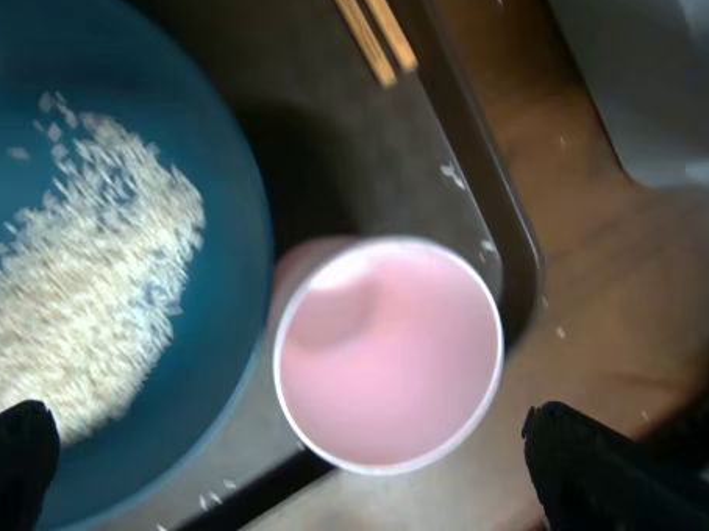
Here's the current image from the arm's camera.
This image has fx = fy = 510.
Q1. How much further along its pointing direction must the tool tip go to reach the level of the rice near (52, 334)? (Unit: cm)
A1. About 10.4 centimeters along the axis.

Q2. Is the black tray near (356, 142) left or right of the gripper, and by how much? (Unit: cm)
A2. Roughly 3.1 centimeters to the right.

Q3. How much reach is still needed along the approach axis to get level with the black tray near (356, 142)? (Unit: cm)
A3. Approximately 15.8 centimeters.

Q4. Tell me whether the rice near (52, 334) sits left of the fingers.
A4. Yes

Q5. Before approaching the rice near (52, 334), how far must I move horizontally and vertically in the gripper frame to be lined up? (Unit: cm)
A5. Shift 9.9 centimeters to the left and 5.3 centimeters down.

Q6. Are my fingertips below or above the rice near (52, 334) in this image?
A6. The fingertips appear below the rice near (52, 334) in the image.

